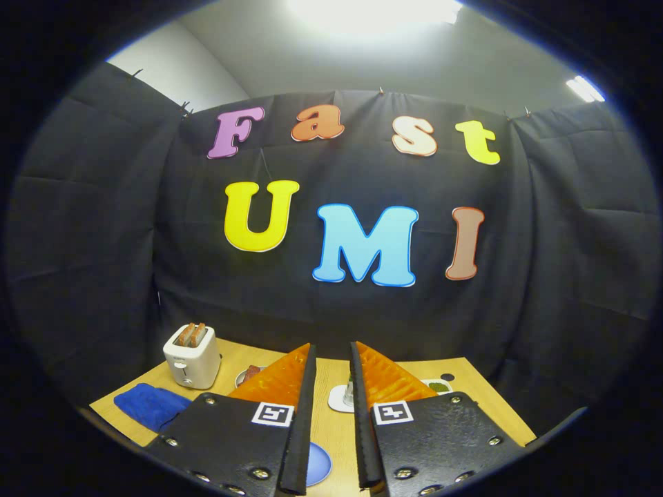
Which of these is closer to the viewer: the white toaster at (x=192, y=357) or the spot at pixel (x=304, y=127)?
The white toaster at (x=192, y=357)
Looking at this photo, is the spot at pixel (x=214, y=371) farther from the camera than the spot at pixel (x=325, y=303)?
No
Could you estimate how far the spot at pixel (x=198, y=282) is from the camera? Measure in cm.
82.6 centimetres
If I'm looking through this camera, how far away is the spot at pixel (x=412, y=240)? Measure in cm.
71.5 centimetres
